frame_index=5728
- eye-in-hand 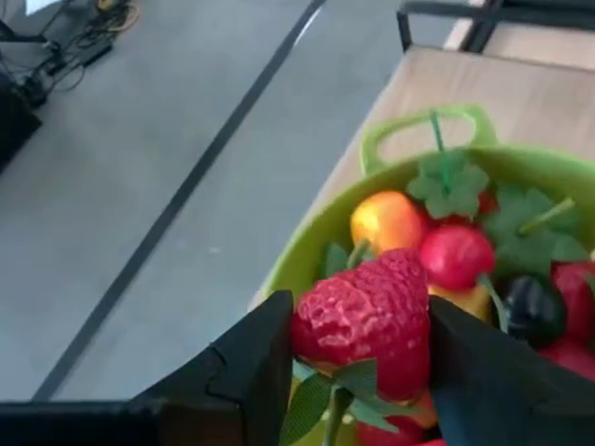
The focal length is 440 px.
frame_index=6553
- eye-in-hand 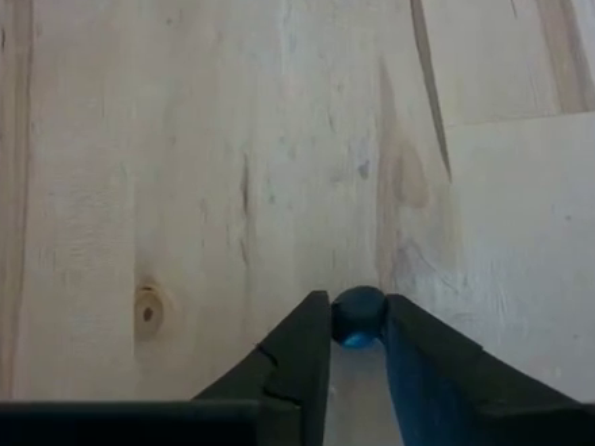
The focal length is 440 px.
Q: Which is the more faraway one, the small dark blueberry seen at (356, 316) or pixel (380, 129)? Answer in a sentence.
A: Pixel (380, 129) is further.
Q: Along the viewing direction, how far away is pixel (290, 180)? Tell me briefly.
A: Looks like 12.1 centimeters.
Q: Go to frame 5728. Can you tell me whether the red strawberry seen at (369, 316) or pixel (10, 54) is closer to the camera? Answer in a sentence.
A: The red strawberry seen at (369, 316) is closer to the camera.
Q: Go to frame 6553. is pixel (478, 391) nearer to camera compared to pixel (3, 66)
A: Yep.
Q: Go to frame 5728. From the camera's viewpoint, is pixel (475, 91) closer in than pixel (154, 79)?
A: Yep.
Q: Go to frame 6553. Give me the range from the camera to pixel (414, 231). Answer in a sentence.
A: Pixel (414, 231) sits about 11.3 centimeters away.
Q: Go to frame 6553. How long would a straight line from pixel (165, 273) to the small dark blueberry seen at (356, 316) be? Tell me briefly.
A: About 5.2 centimeters, straight-line.
